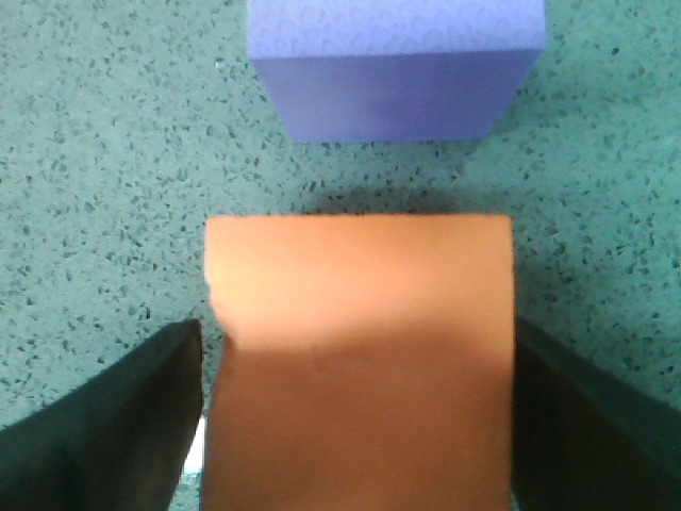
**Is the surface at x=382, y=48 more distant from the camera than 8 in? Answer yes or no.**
No.

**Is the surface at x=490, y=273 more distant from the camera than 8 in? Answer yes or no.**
No.

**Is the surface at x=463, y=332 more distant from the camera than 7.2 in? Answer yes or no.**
No.

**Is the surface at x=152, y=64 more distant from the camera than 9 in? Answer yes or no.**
No.

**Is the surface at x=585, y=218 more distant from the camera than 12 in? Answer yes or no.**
No.

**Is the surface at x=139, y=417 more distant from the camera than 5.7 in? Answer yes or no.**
No.

